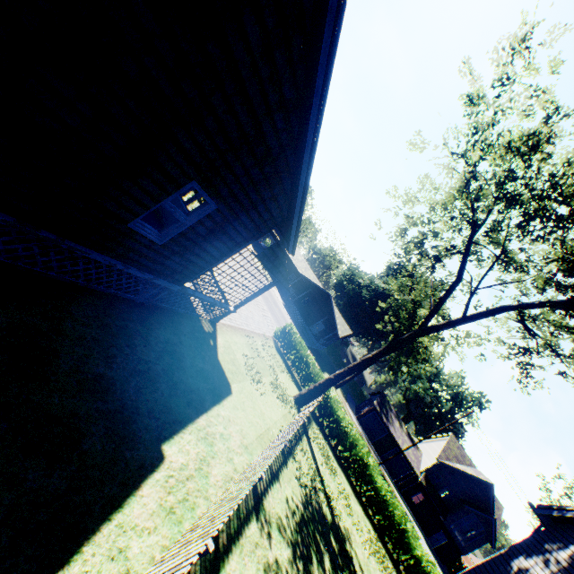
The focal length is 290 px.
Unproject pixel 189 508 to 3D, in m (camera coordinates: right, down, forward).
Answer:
(-1.94, 4.41, 5.72)

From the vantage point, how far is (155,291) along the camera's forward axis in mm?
8328

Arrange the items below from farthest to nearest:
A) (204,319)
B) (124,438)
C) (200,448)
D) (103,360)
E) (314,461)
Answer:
(314,461)
(204,319)
(200,448)
(103,360)
(124,438)

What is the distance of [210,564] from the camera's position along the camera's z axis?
17.7 ft

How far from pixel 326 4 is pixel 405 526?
23894 millimetres

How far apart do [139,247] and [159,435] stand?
13.3 feet

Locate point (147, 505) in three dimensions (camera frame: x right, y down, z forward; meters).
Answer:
(-2.40, 3.76, 4.94)

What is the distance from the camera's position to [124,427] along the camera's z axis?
5.41m

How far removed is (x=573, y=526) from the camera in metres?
8.84

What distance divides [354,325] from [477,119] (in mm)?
58467

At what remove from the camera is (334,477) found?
51.6 ft

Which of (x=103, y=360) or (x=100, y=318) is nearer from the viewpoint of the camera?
(x=103, y=360)

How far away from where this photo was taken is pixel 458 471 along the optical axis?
39.3m

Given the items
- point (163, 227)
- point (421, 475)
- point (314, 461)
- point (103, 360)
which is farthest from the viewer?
point (421, 475)

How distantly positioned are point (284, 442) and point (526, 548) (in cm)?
837

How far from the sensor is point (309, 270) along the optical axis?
180 ft

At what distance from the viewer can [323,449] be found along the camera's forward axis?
16969 mm

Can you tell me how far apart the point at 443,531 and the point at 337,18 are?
53.7 meters

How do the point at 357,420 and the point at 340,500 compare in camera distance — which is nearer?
the point at 340,500

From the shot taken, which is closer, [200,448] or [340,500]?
[200,448]

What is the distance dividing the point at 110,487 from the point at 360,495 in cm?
1879

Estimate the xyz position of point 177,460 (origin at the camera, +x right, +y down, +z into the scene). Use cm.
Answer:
(-235, 371, 613)

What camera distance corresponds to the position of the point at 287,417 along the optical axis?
14.4 meters
